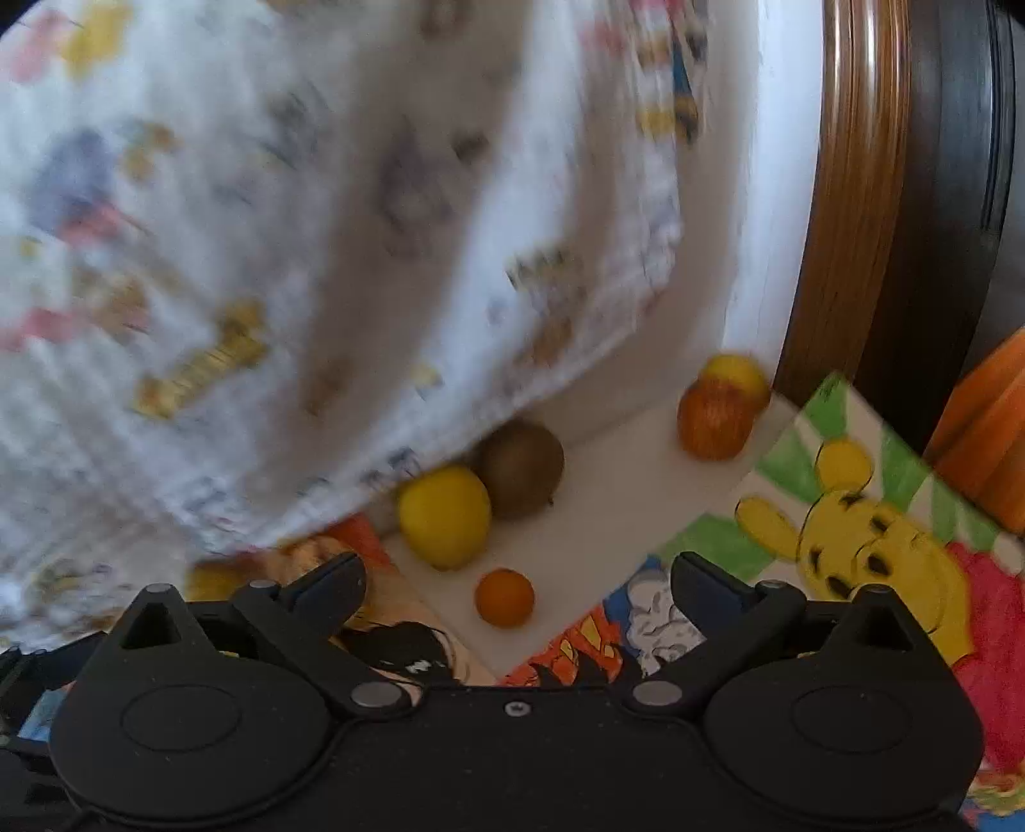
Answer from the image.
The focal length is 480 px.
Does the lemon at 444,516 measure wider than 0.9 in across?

Yes.

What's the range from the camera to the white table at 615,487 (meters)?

0.344 m.

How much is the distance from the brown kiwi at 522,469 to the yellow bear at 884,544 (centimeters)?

28.1 cm.

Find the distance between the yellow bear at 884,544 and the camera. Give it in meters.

0.278 m.

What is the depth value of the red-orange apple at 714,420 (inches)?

13.3 in.

